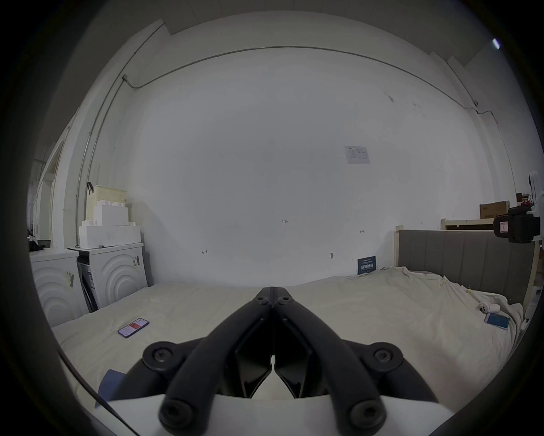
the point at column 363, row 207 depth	1160 mm
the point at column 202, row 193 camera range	1204 mm
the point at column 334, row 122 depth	1193 mm
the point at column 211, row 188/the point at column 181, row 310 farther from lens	the point at column 211, row 188
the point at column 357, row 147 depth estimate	1180 mm
